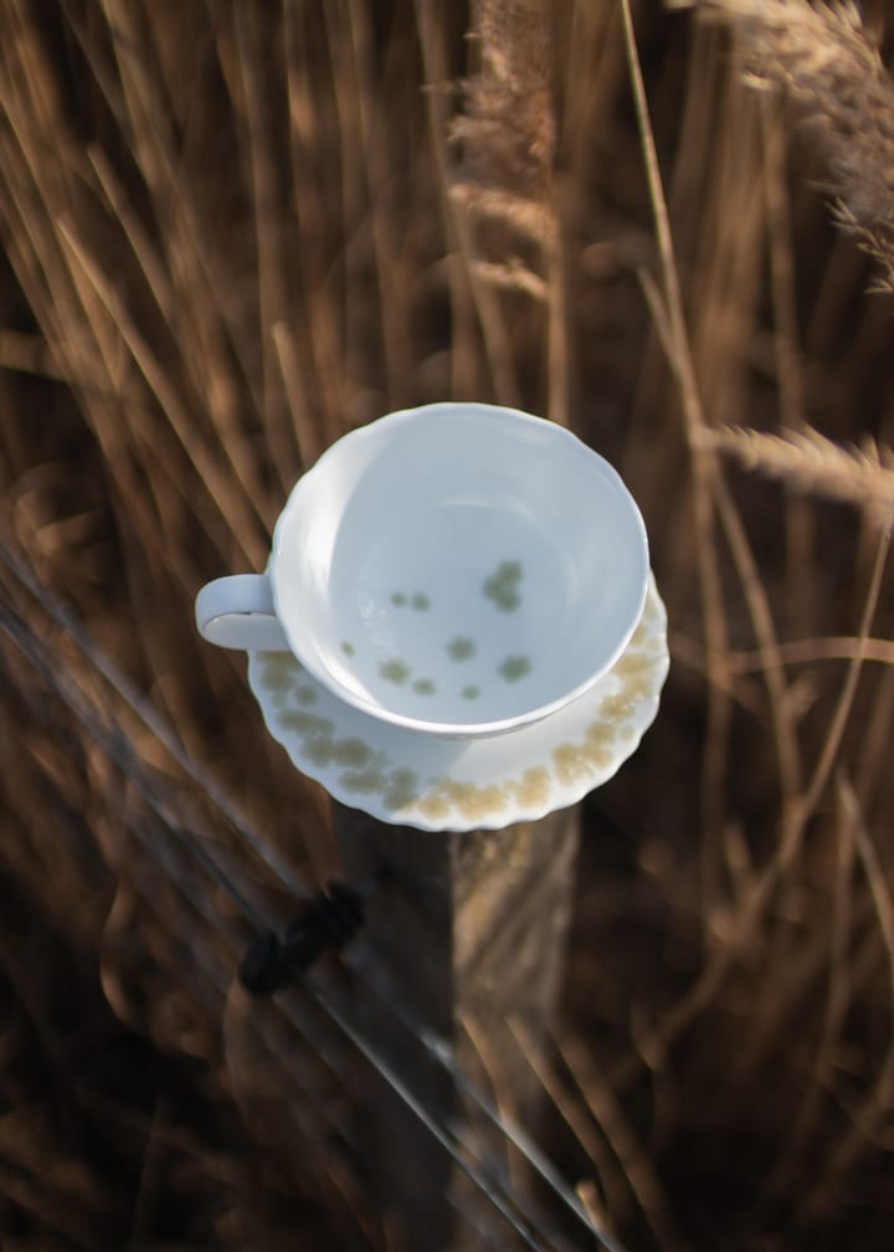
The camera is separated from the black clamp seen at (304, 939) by 552 millimeters.
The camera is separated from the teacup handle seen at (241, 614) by 480 millimeters.
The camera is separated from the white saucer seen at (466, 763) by 482 millimeters.
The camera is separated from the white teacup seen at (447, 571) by 528 millimeters.
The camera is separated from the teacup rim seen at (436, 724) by 455 millimeters.
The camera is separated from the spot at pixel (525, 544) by 528 millimeters.
